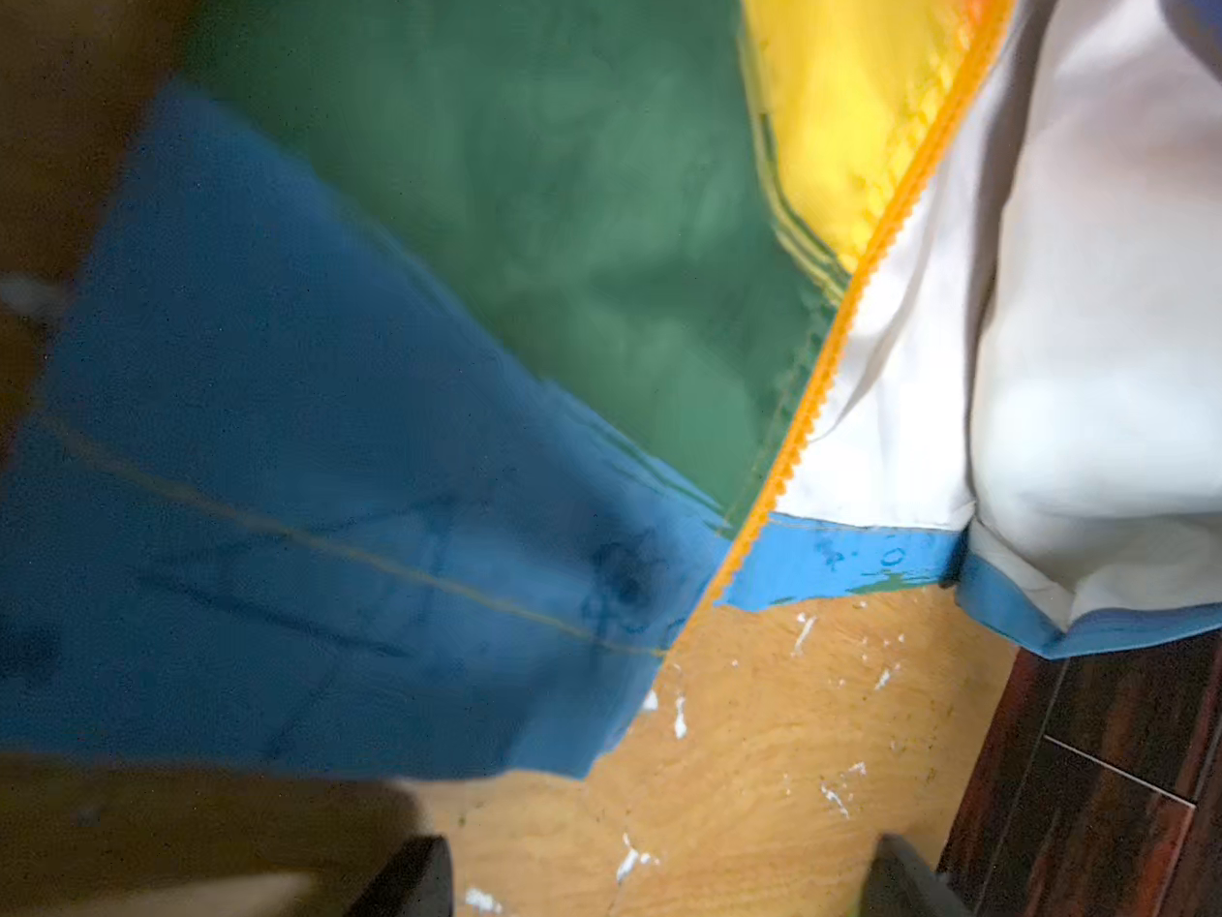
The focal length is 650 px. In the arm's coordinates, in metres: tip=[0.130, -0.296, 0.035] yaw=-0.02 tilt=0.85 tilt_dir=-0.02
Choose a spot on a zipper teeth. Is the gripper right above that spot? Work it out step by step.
Zipper teeth: pixel (984, 51)
Spot straight below the gripper: (517, 774)
Error right in the picture: about 0.125 m
Error up in the picture: about 0.108 m
Picture right, in the arm's axes = (cos(yaw), sin(yaw)) = (cos(-0.02), sin(-0.02)) = (1.000, -0.020)
Picture up, in the arm's axes = (-sin(yaw), cos(yaw)) = (0.020, 1.000)
Move = error right * picture right + error up * picture up = 0.125 * (1.000, -0.020) + 0.108 * (0.020, 1.000) = (0.127, 0.105) m
New position = tip + move = (0.130, -0.296) + (0.127, 0.105) = (0.257, -0.191) m
Length of the move = sqrt(0.127^2 + 0.105^2) = 0.165 m
Lined up (within 0.02 m)? 0.165 >= 0.02, so no
